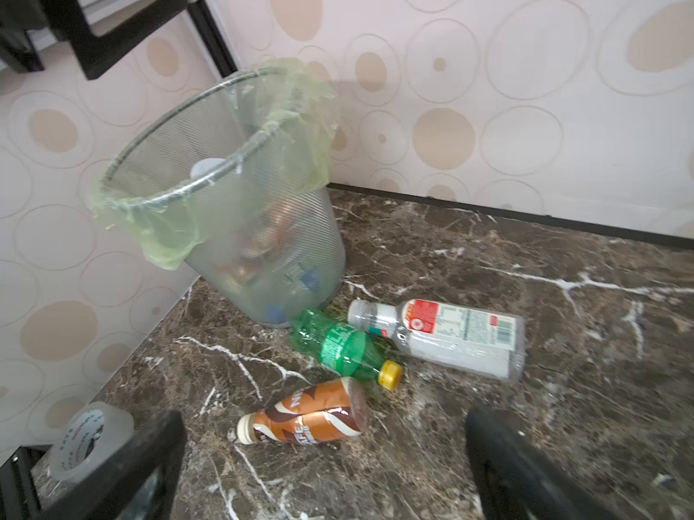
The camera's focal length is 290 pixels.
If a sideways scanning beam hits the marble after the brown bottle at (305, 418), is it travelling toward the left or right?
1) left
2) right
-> 2
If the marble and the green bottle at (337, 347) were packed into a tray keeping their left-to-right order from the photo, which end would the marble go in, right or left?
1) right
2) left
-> 1
